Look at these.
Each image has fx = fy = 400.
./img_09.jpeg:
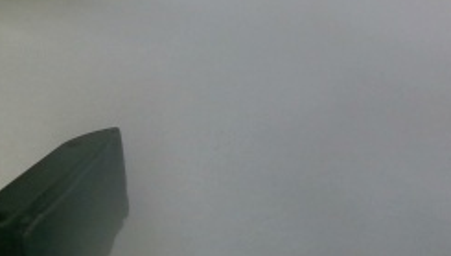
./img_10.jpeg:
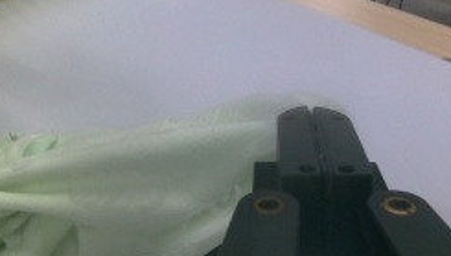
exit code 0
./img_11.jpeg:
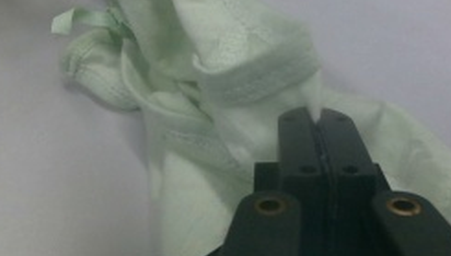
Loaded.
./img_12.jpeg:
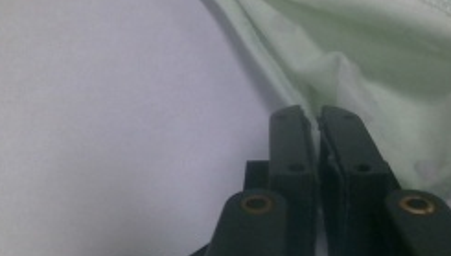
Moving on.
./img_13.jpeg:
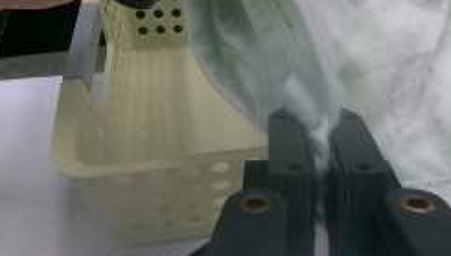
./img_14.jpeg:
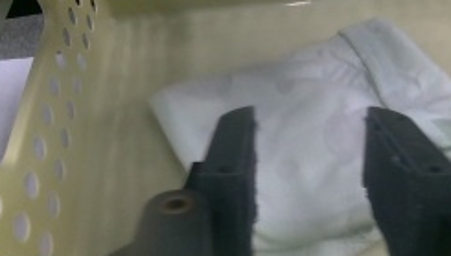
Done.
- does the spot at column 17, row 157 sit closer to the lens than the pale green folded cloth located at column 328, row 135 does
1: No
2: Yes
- 2
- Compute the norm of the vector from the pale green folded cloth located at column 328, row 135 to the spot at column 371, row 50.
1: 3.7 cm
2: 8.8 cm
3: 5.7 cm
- 3
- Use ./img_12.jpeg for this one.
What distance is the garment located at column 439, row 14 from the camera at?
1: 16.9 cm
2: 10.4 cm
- 2
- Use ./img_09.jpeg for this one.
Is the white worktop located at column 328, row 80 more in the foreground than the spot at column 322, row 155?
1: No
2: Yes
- 1
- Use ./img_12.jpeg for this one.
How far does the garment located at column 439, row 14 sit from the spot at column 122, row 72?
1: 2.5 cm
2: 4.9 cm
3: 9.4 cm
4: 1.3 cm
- 3
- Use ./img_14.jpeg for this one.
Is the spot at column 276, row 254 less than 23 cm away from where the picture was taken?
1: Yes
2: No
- 1
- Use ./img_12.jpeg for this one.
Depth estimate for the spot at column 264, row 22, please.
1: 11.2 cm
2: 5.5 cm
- 1
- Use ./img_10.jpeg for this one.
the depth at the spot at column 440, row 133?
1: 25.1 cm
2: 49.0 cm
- 1
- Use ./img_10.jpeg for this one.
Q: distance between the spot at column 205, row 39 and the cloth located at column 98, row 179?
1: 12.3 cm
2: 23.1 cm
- 2
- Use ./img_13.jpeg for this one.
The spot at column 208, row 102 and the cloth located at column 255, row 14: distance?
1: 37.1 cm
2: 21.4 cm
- 2
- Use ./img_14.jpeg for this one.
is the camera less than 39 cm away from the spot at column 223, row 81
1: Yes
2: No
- 1
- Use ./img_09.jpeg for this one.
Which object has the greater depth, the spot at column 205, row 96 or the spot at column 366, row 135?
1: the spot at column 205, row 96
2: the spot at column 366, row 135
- 1
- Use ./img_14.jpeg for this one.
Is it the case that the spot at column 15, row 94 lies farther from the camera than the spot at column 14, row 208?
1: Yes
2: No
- 1
